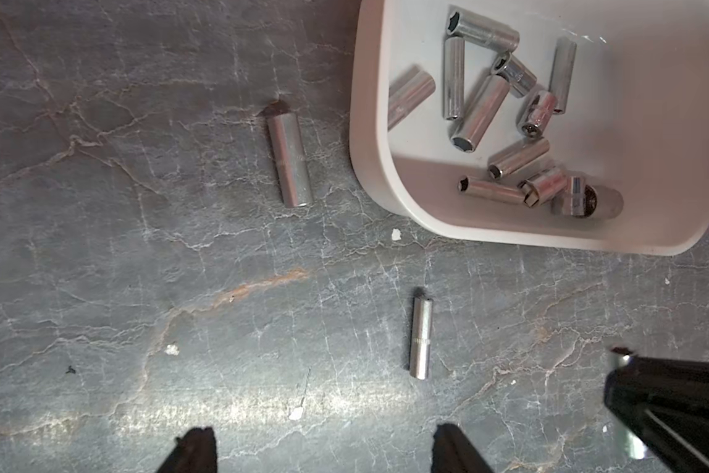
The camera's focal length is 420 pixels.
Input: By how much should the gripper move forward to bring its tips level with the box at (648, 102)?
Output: ~0.242 meters.
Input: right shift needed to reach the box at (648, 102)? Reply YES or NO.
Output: YES.
